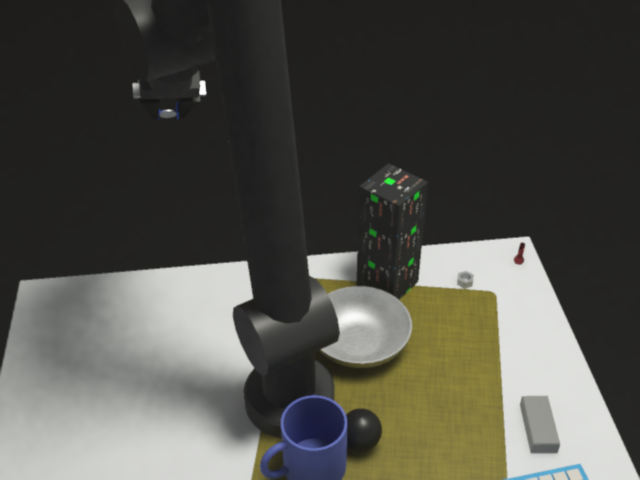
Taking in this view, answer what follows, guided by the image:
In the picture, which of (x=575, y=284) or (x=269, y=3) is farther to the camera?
(x=575, y=284)

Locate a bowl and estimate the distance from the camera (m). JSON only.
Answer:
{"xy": [368, 327], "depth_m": 1.300}

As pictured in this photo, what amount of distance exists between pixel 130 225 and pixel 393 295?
1456 millimetres

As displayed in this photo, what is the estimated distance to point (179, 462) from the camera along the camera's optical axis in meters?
1.13

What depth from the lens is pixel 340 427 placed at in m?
1.10

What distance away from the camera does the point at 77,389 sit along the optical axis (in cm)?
122.2

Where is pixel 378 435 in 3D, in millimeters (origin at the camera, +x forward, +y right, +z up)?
(1112, 77, -258)

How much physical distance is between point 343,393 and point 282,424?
0.17 metres

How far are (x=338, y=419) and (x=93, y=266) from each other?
1534 millimetres

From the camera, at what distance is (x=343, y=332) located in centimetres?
129.2

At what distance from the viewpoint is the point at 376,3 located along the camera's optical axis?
368.8cm

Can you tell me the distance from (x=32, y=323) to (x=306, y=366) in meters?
0.48

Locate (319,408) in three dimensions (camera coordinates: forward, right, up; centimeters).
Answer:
(110.3, -0.1, -22.0)

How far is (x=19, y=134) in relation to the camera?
2.96 metres

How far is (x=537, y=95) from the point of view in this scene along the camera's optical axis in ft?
10.24

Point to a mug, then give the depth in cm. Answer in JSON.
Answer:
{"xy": [311, 431], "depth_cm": 113.8}

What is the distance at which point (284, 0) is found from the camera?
12.200 ft

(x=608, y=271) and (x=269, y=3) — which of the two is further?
(x=608, y=271)

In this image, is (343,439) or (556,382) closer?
(343,439)
